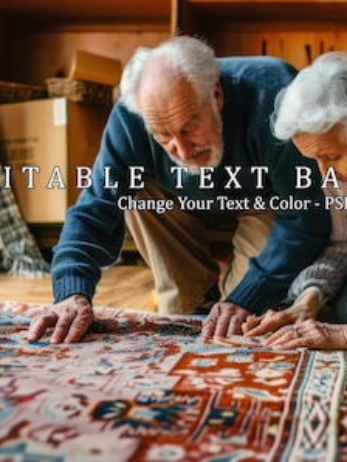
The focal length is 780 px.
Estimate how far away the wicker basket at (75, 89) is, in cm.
331.2
